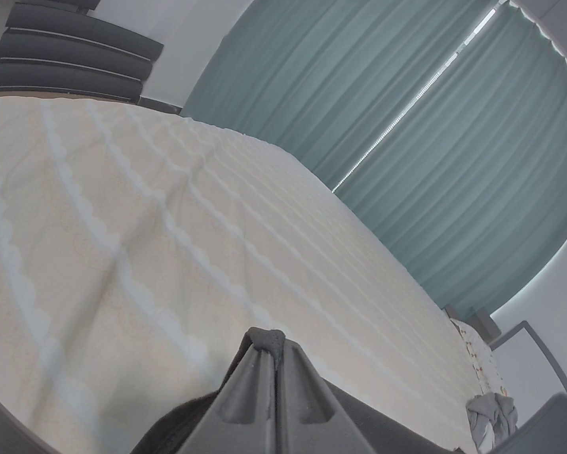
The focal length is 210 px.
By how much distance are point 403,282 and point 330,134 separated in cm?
111.7

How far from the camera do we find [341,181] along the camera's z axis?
1463mm

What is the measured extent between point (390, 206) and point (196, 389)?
5.012 ft

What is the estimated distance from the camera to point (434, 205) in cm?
125.8

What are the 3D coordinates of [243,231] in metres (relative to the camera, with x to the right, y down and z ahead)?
(-0.055, 0.006, 0.278)

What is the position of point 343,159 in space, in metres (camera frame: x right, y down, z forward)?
(0.433, -0.488, 1.424)

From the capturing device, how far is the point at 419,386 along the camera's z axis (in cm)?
27.6

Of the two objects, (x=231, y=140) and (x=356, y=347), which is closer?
(x=356, y=347)

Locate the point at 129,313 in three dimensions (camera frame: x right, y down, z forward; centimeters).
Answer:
(-10.6, 5.9, 11.2)

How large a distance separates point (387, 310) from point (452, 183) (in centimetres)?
130.4

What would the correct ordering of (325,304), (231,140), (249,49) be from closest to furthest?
(325,304)
(231,140)
(249,49)

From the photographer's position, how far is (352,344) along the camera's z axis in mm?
250

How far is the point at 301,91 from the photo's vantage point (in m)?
1.404

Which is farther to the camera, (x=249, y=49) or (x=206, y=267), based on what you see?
(x=249, y=49)

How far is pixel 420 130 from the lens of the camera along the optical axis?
1.186 m

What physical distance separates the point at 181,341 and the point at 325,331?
0.574ft

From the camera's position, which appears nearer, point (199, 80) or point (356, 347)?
point (356, 347)

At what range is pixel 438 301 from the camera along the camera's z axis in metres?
1.381

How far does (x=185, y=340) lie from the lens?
4.96 inches

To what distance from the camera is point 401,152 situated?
1.268m

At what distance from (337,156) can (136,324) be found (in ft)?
5.006

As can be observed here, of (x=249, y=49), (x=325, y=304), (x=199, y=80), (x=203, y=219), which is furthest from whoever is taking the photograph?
(x=199, y=80)

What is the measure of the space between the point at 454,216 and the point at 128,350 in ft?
5.713
